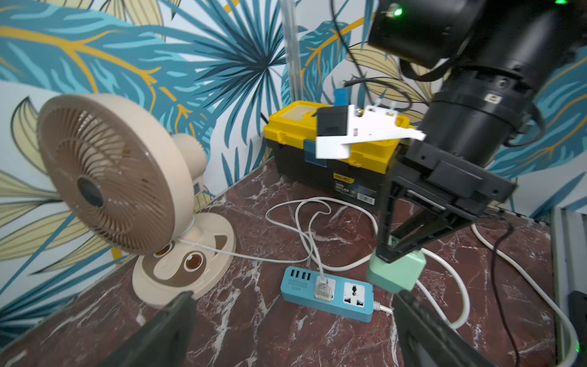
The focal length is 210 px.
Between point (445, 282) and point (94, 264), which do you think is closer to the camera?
point (445, 282)

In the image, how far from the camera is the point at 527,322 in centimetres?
31.9

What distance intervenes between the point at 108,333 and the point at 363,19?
0.843 m

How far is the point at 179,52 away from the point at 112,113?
0.312 meters

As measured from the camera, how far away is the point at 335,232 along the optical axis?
1.582ft

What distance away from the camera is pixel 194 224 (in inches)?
18.01

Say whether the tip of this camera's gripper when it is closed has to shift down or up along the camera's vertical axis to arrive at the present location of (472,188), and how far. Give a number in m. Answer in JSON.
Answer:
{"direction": "up", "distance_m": 0.047}

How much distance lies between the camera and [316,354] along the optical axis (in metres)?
0.319

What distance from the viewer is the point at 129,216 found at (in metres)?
0.287

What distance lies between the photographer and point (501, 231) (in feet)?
1.432

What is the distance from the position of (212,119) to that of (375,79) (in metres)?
0.468

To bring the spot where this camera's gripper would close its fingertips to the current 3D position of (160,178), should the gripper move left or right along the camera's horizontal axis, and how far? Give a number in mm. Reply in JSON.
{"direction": "left", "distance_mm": 164}

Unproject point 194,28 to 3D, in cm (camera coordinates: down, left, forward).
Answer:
(-33.7, 23.1, 47.9)

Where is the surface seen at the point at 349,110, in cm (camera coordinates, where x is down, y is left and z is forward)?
(-6.1, -5.0, 18.4)

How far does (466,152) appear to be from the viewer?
14.7 centimetres

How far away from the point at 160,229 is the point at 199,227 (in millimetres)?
197

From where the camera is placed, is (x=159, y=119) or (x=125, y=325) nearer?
(x=125, y=325)

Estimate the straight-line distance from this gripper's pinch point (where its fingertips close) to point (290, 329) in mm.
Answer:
311

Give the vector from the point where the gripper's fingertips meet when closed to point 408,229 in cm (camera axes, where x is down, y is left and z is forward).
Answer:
(-0.6, -11.6, 11.1)

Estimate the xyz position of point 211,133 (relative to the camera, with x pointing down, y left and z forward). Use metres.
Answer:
(-0.132, 0.234, 0.590)

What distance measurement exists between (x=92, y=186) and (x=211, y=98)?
1.179ft

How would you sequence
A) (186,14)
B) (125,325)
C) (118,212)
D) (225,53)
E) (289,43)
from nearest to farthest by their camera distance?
(118,212)
(125,325)
(186,14)
(225,53)
(289,43)

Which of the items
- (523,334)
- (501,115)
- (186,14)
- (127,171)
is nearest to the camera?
(501,115)

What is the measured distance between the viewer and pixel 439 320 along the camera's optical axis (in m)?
0.074

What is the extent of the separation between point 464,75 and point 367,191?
13.50 inches

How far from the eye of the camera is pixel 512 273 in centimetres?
37.4
